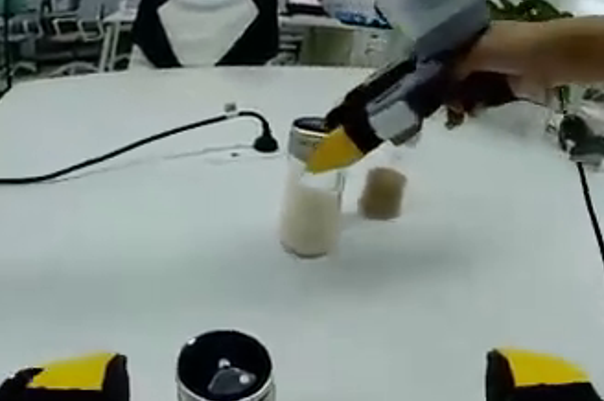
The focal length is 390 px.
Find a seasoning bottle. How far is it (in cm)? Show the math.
Location: (312, 199)
Endpoints: (286, 185), (341, 190)
Size in the image = √((341 − 286)² + (190 − 185)²) = 55 px
Real size ≈ 5.0 cm
Depth = focal length × real size / size in the image = 390 × 5.0 / 55 = 35.5 cm
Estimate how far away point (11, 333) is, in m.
0.223
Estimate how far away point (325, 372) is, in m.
0.256
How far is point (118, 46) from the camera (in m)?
3.154
